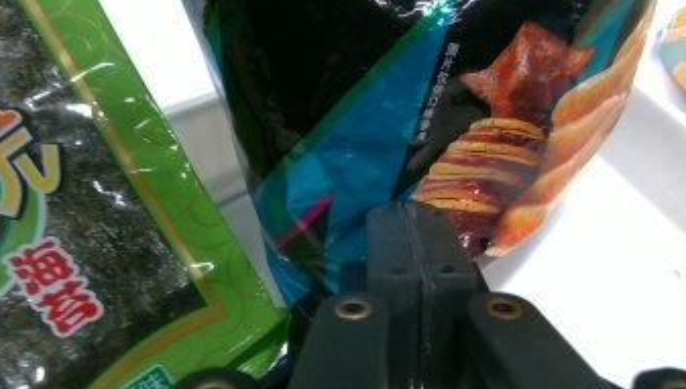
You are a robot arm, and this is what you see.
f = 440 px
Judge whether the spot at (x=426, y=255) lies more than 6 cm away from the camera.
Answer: Yes
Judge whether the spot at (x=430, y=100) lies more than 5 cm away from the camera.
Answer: Yes
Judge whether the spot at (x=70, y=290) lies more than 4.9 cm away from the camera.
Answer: Yes
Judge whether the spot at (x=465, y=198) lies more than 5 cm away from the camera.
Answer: Yes
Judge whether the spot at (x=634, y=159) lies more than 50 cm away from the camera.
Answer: No
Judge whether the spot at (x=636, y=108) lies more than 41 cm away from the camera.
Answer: No
